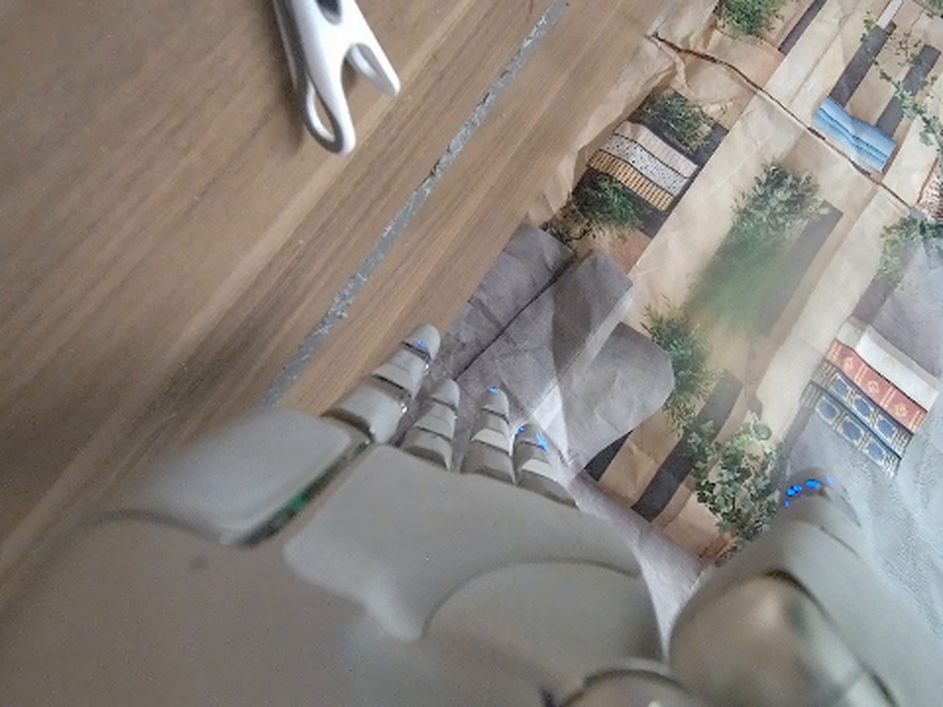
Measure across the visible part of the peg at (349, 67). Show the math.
True size ≈ 3.1 cm
Opposite edges: (294, 82), (387, 57)
Size in the image = √((387 − 294)² + (82 − 57)²) = 96 px
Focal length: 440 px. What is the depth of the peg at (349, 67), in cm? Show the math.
Distance from the camera = focal length × true size ÷ size in the image = 440 × 3.1 ÷ 96 = 14.2 cm
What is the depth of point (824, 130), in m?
0.615
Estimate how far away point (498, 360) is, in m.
0.525
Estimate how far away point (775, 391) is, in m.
0.531
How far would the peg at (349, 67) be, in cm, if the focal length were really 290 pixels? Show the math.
Distance from the camera = focal length × true size ÷ size in the image = 290 × 3.1 ÷ 96 = 9.4 cm
